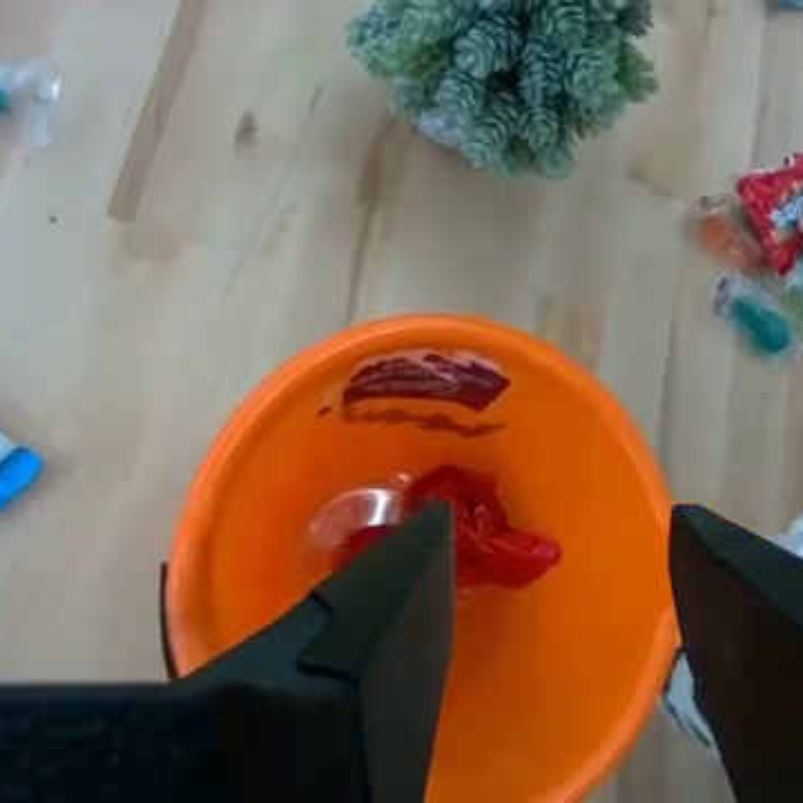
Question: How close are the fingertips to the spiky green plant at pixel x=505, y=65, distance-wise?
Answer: about 25.4 cm

